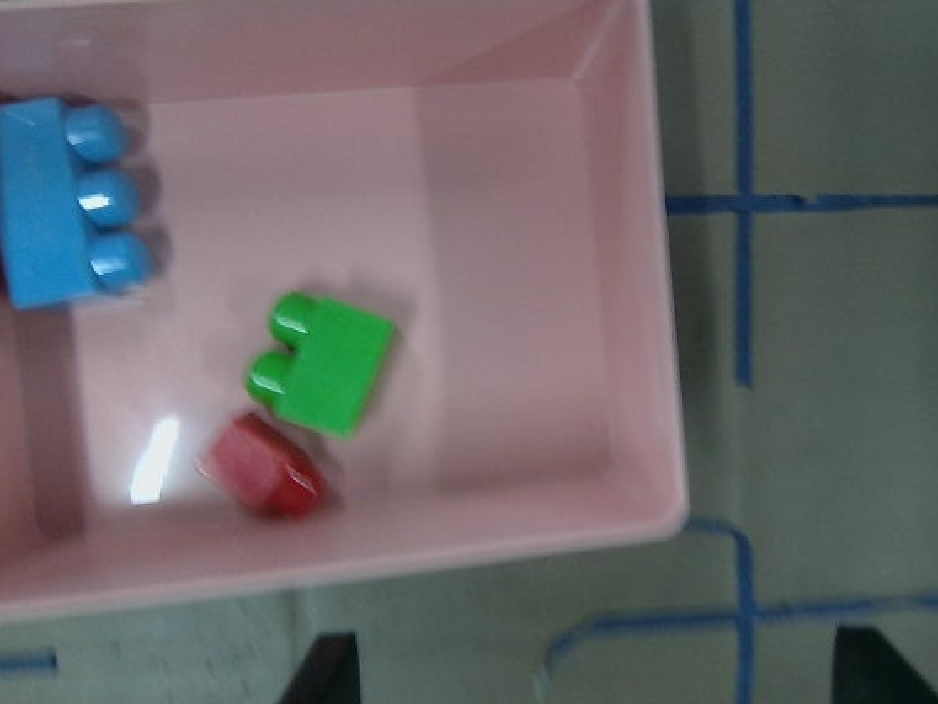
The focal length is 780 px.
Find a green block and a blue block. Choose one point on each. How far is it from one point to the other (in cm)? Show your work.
Green block: at (315, 386), depth ≈ 38.1 cm
Blue block: at (56, 206), depth ≈ 36.8 cm
Difference in the image plane ≈ 14.6 cm
Depth difference = 38.1 − 36.8 = 1.3 cm
Distance = √(difference in the image plane² + depth difference²) = √(14.6² + 1.3²) = 14.7 cm
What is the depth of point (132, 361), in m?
0.40
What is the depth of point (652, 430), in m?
0.36
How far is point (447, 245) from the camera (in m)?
0.42
